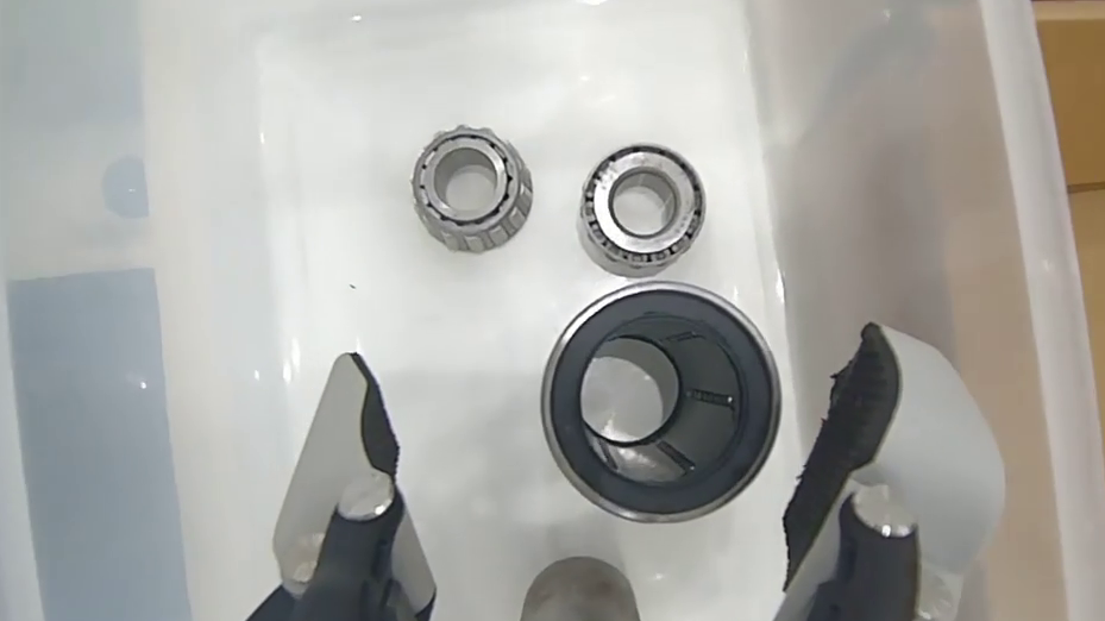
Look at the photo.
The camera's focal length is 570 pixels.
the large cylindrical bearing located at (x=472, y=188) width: 35mm
